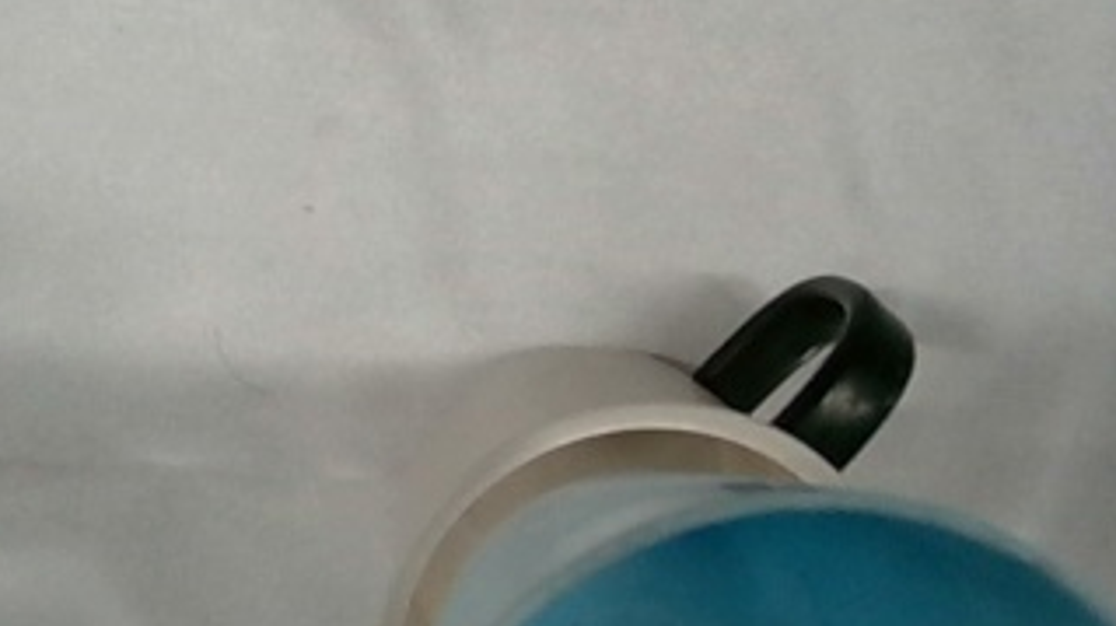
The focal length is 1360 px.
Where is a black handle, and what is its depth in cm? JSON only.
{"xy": [823, 313], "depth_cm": 30.5}
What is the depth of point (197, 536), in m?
0.314
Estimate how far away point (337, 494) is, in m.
0.316
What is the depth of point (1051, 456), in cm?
32.6
